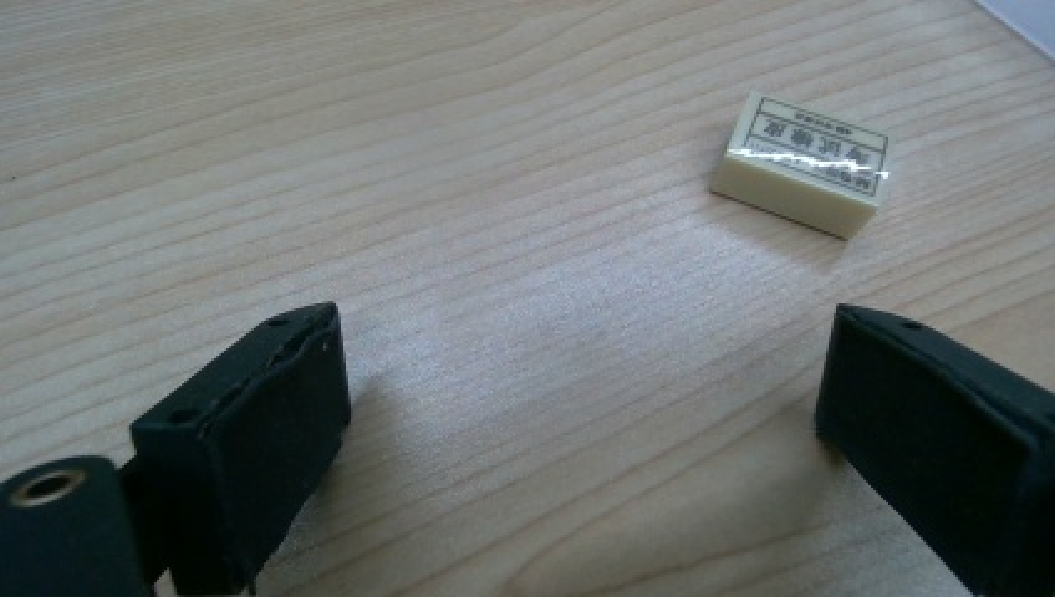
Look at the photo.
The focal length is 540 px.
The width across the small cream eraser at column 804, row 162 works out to 1.3 in.
